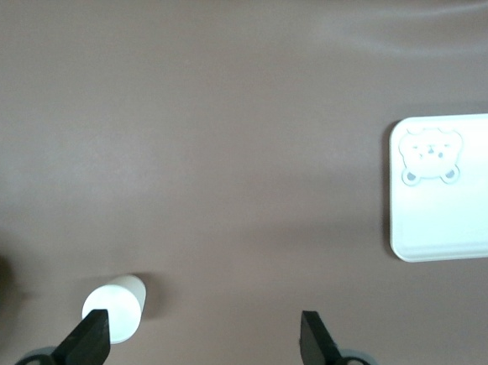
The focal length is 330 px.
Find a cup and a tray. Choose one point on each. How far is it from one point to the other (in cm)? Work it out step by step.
Cup: at (117, 304), depth: about 42.2 cm
Tray: at (441, 190), depth: about 50.6 cm
Difference in the image plane: about 50.3 cm
Depth difference = 50.6 - 42.2 = 8.4 cm
Distance = sqrt(difference in the image plane^2 + depth difference^2) = sqrt(50.3^2 + 8.4^2) = 51.0 cm
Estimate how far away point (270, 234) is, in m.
0.505
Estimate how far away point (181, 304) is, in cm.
51.1
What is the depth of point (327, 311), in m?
0.520
